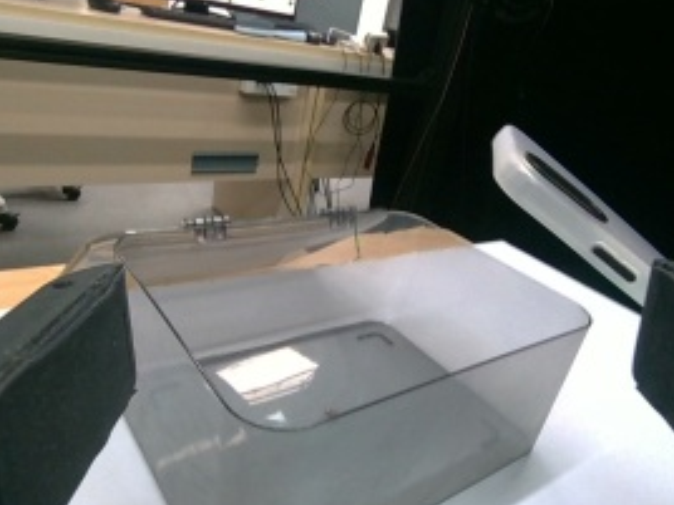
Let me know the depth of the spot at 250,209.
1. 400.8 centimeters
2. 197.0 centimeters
2
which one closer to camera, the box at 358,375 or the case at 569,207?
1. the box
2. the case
2
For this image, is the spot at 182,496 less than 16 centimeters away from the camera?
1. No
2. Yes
1
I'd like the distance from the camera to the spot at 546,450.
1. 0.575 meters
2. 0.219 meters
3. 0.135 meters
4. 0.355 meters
4
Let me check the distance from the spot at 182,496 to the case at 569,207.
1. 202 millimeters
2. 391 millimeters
1
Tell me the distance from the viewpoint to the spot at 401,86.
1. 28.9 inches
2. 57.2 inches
2
